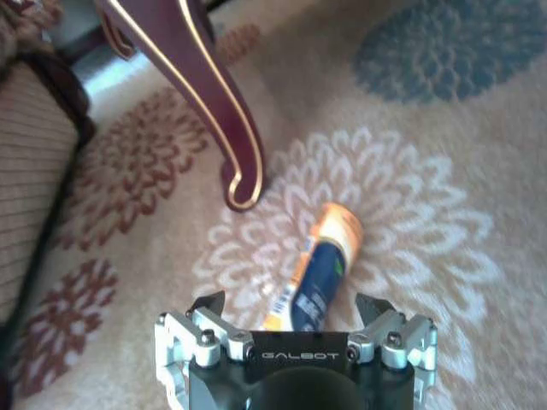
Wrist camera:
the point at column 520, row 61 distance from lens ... 482 mm.
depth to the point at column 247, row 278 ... 429 mm.
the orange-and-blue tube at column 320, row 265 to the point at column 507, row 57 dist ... 473 mm.
